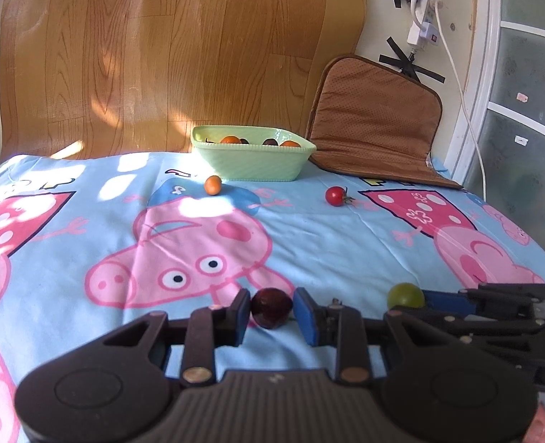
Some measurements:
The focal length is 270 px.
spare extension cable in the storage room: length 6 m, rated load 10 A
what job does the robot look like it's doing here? It looks like it's picking up small round fruit-like items, probably to put them in the container.
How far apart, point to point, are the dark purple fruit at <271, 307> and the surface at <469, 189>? Close to 77.5 cm.
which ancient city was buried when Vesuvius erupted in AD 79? Pompeii
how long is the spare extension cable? The spare extension cable is 6 m long.
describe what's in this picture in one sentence A black gripper reaches over a table with a blue and pink cartoon-print cloth, with small round fruit-like items scattered on it and a pale green container near the far edge.
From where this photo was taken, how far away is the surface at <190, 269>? About 19.7 cm from the camera.
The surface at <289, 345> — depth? Maybe 15.1 cm.
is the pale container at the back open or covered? It's open at the top.
